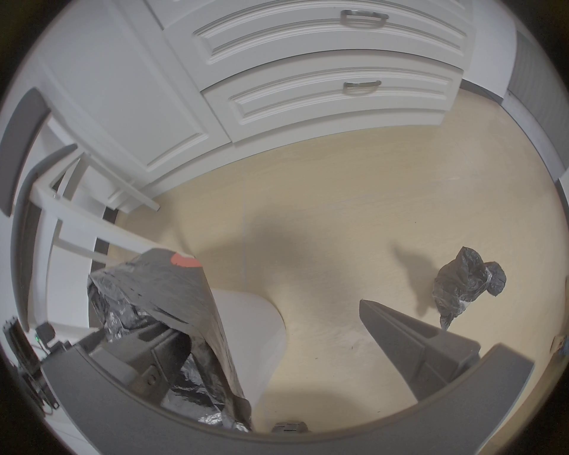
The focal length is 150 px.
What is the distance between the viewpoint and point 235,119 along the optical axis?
361 mm

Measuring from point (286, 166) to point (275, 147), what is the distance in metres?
0.100

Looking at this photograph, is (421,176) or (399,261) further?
(421,176)

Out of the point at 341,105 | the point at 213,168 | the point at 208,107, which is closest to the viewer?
the point at 208,107

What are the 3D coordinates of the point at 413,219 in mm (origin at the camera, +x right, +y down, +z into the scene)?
(308, -20, 301)

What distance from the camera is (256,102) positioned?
325 millimetres

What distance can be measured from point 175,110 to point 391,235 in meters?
0.622

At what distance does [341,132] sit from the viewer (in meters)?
0.449

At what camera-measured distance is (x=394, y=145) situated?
386 mm

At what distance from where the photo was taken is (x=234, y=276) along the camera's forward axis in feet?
1.179

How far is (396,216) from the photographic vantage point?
0.315 metres

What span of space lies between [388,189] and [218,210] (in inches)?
18.93

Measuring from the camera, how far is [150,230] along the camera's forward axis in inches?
20.14

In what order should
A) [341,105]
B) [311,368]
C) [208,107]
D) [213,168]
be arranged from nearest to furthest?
[311,368], [208,107], [341,105], [213,168]

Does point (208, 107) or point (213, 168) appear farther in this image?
point (213, 168)

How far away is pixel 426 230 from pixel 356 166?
0.801 feet

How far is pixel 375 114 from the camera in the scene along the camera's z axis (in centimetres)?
37.5

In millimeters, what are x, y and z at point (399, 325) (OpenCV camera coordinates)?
(53, 45, 53)

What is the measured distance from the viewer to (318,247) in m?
0.338

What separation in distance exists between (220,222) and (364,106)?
0.546 m

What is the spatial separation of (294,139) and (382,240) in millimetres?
400

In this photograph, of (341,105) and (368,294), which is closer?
(368,294)

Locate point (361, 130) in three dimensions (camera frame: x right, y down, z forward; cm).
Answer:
(26.0, -33.1, 43.6)
